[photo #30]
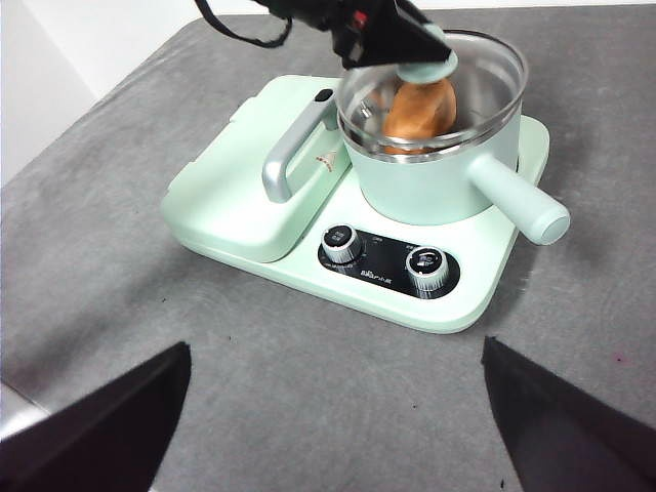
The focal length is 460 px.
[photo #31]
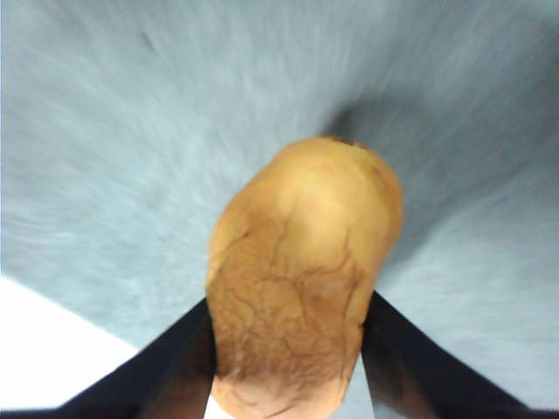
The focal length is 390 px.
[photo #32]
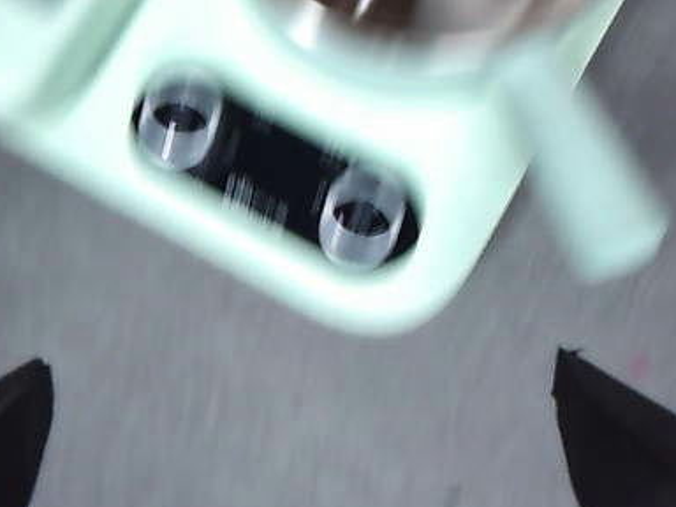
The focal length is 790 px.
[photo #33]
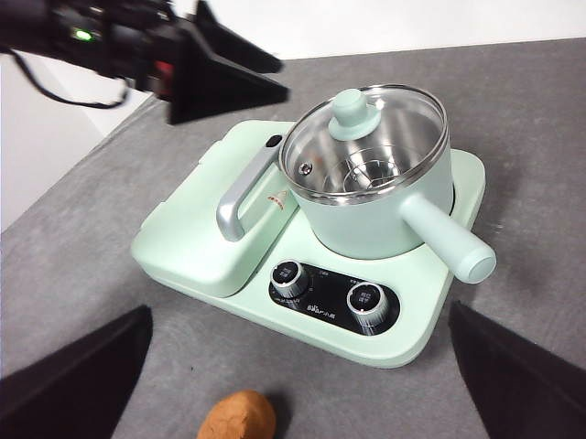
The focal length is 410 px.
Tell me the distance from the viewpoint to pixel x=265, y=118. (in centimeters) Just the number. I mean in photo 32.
33.8
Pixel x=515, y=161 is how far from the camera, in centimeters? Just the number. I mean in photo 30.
41.0
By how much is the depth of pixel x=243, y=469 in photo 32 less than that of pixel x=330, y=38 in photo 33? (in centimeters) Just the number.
43.1
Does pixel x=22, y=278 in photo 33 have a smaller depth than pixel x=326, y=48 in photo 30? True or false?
true
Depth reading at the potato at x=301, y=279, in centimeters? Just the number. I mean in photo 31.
9.8
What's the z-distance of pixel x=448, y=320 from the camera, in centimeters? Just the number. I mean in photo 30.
36.6
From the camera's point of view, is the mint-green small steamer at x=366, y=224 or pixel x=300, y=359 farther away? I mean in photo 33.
pixel x=300, y=359
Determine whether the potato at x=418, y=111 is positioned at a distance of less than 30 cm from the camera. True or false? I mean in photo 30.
false
